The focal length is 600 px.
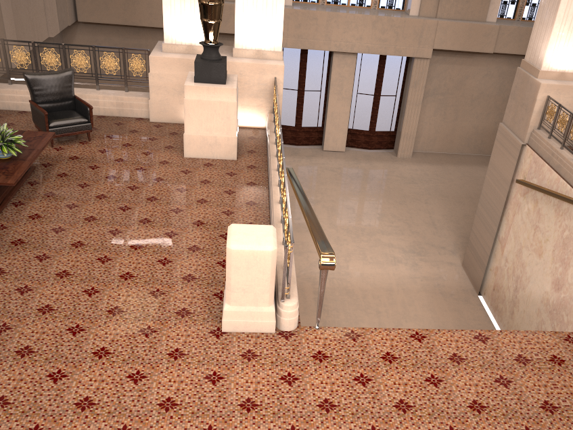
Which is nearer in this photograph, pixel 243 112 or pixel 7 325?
pixel 7 325

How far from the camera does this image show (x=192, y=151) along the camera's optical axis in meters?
8.10

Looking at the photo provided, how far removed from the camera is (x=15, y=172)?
20.7ft

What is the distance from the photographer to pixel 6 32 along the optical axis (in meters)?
11.0

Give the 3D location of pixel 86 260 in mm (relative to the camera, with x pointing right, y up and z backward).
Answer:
(-1905, -436, -5735)

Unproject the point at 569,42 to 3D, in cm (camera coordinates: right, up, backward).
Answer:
(434, 263, -927)

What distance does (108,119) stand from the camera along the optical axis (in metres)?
9.22

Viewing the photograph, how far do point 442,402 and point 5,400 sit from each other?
3120 millimetres

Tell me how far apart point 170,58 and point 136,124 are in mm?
1083

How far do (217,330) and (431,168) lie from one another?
12589 mm

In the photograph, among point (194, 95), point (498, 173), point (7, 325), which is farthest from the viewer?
point (498, 173)

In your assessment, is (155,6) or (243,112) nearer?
(243,112)

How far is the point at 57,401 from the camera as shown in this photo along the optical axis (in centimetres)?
410

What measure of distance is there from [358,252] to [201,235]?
20.6 feet

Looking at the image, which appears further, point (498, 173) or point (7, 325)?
point (498, 173)

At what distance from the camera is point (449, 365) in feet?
15.4

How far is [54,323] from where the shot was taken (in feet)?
16.0

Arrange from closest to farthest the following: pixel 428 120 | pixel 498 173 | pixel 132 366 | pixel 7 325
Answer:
1. pixel 132 366
2. pixel 7 325
3. pixel 498 173
4. pixel 428 120

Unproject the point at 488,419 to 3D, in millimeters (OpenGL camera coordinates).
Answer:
(1478, -1489, -4188)

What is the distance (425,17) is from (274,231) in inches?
484

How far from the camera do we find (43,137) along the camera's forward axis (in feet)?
23.7

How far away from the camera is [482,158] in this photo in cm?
1740

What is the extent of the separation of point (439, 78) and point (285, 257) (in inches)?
522
